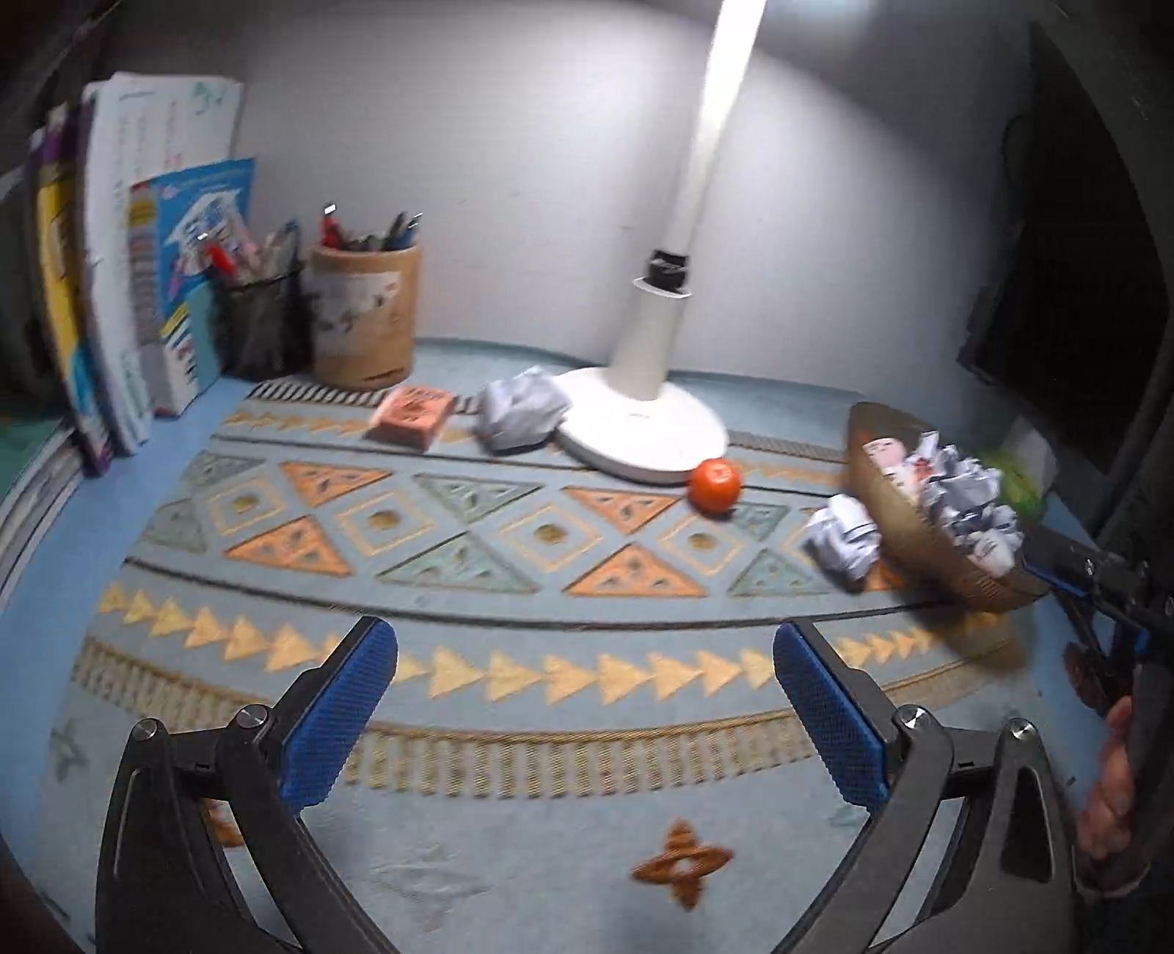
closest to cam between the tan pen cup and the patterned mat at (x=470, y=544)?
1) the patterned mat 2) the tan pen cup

1

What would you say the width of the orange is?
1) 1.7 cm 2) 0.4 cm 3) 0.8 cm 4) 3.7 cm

4

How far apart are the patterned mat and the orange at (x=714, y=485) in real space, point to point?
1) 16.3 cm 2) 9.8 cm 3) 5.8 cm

1

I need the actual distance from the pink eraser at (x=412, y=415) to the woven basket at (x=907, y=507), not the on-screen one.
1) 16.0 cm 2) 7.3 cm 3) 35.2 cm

3

